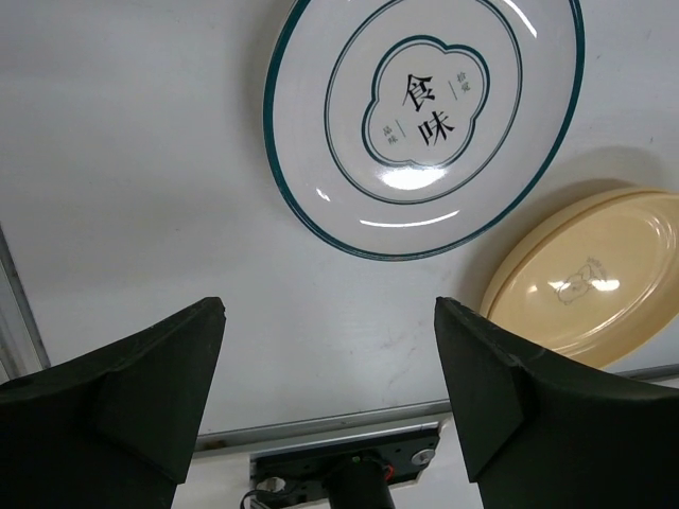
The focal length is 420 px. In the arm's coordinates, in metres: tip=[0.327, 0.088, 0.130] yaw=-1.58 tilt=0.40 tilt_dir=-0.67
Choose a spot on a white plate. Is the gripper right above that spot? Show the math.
White plate: at (418, 116)
Where the gripper would land: (286, 194)
Error right in the image ≈ 0.080 m
Error up in the image ≈ 0.035 m
Image right, in the arm's axes = (cos(yaw), sin(yaw)) = (cos(-1.58), sin(-1.58)) = (-0.009, -1.000)
Image up, in the arm's axes = (-sin(yaw), cos(yaw)) = (1.000, -0.009)
Move = error right × image right + error up × image up = 0.080 × (-0.009, -1.000) + 0.035 × (1.000, -0.009) = (0.034, -0.080) m
Target = tip + move = (0.327, 0.088) + (0.034, -0.080) = (0.361, 0.008) m
Length of the move = √(0.034² + (-0.080)²) = 0.087 m
Lined up (within 0.02 m)? 0.087 ≥ 0.02, so no
